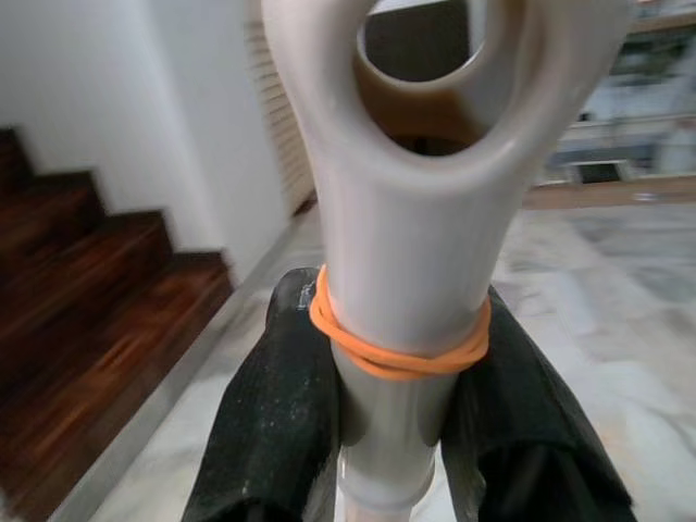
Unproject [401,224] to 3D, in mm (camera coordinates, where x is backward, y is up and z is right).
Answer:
(-62, 5, 7)

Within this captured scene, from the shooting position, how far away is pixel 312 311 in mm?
64

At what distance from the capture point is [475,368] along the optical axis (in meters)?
0.069

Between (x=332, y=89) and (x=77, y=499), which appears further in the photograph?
(x=77, y=499)

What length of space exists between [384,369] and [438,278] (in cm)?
1.5

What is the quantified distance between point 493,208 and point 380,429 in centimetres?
3.9

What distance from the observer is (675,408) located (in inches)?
37.44

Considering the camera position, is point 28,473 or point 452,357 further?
point 28,473

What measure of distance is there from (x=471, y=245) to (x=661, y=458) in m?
1.089

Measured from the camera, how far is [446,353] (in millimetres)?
61

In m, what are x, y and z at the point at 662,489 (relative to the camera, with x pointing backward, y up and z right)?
(-0.841, -0.436, 0.593)

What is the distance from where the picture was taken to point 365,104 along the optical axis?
6.8 cm

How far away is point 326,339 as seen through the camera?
6.9cm

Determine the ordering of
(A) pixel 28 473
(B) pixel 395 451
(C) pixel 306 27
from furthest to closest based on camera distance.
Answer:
(A) pixel 28 473 → (B) pixel 395 451 → (C) pixel 306 27

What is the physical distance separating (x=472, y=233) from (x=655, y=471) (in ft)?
3.524

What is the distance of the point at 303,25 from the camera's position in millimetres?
52

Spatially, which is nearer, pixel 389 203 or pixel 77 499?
pixel 389 203

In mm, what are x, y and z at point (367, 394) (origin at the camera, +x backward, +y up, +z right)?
(-65, -20, 2)

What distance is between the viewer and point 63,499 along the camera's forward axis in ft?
2.910

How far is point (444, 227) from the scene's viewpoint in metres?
0.062

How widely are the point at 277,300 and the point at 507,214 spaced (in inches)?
1.73

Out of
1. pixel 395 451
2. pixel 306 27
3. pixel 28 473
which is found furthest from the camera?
pixel 28 473
